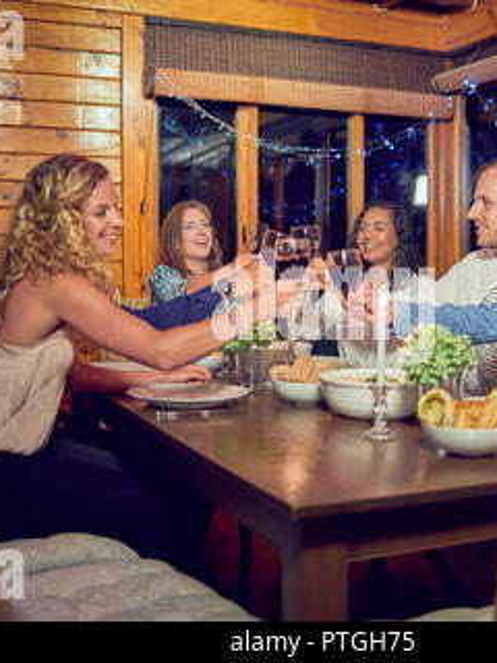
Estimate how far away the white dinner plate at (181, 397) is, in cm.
191.6
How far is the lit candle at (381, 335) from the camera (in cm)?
147.9
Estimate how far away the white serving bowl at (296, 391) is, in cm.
188.8
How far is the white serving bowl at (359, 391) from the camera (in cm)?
168.8
